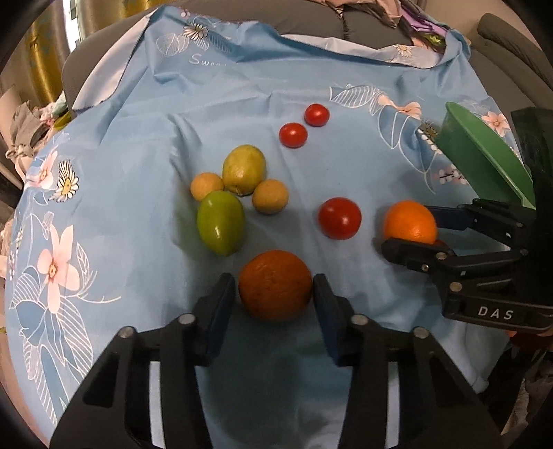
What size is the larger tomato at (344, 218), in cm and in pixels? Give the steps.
Physical span ~ 3.2 cm
Endpoints: (317, 218), (362, 218)
Span in pixels = 362 - 317 = 45 px
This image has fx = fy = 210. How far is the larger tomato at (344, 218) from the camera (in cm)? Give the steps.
Distance from the camera = focal length * physical span / span in pixels = 210 * 3.2 / 45 = 14.9 cm
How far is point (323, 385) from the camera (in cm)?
9.4
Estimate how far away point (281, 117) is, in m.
0.226
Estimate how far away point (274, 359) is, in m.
0.107
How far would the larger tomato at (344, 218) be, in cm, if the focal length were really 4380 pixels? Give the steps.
Distance from the camera = focal length * physical span / span in pixels = 4380 * 3.2 / 45 = 311.5 cm
